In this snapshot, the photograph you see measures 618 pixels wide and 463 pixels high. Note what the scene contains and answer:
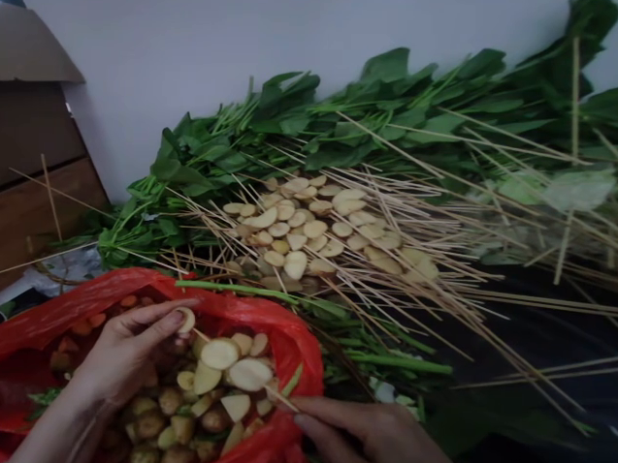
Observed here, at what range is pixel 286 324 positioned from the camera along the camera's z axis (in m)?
0.305

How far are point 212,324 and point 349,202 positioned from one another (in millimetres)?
271

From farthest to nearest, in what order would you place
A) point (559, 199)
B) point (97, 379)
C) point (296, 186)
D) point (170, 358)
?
point (559, 199), point (296, 186), point (170, 358), point (97, 379)

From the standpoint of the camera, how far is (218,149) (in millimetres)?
451

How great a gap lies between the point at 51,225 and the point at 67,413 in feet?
1.343

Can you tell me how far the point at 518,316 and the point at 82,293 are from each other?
52.4 centimetres

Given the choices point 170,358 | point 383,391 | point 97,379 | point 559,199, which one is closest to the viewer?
point 97,379

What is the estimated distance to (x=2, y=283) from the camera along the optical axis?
35.4cm

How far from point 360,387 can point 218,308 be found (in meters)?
0.166

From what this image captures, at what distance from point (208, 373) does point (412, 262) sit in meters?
0.277

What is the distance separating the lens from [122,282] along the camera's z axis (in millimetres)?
328

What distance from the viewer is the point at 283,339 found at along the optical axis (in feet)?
1.034

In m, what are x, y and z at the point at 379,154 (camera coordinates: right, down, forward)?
(0.098, -0.153, 0.515)

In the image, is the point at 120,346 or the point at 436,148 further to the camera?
the point at 436,148

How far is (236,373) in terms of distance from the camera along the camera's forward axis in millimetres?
247

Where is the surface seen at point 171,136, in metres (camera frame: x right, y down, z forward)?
(-0.199, -0.190, 0.416)

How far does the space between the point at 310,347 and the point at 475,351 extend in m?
0.213

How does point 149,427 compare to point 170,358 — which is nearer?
point 149,427

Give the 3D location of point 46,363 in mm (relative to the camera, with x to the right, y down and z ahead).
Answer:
(-286, 200, 268)

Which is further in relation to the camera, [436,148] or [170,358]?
[436,148]

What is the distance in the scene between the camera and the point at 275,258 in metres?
0.382

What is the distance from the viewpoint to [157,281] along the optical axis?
13.55 inches

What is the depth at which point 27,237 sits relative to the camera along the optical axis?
38.7 cm
